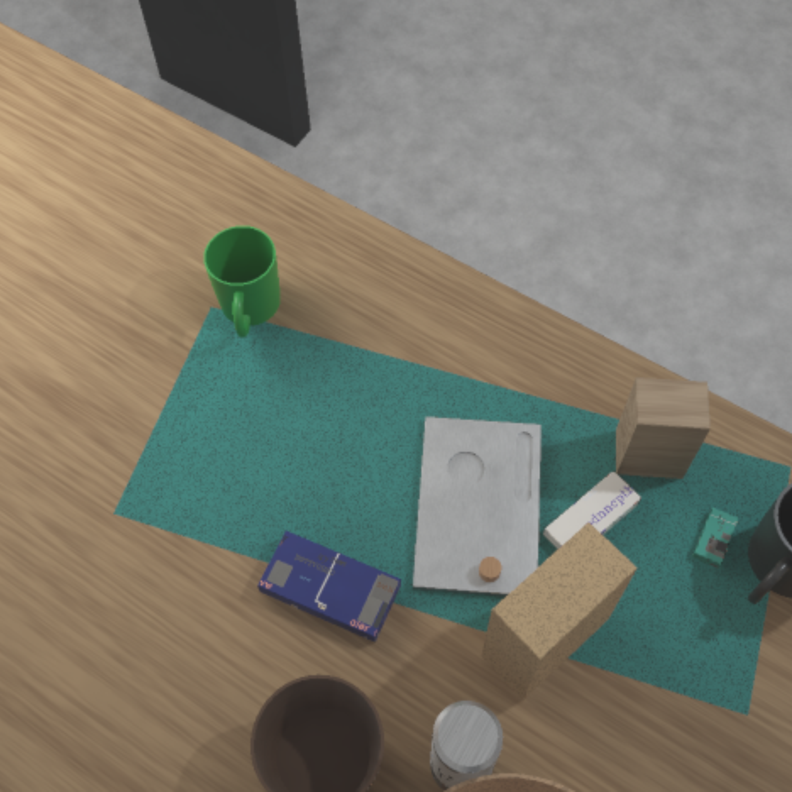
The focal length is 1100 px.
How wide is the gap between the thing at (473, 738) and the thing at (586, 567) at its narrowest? 5 cm
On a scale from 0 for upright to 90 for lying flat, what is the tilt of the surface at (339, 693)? 9°
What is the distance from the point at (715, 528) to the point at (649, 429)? 13 cm
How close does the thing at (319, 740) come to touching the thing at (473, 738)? 4 cm
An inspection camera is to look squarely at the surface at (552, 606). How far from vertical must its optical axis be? 0°
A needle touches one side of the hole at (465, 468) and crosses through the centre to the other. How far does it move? 4 cm
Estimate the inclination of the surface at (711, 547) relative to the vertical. 89°
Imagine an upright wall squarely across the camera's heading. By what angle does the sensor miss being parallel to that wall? 62°
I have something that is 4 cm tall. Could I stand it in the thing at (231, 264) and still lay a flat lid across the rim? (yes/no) yes
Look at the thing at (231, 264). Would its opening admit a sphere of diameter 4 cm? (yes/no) yes
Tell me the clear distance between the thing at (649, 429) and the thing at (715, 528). 4 cm
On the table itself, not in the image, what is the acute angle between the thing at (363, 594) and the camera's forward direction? 65°
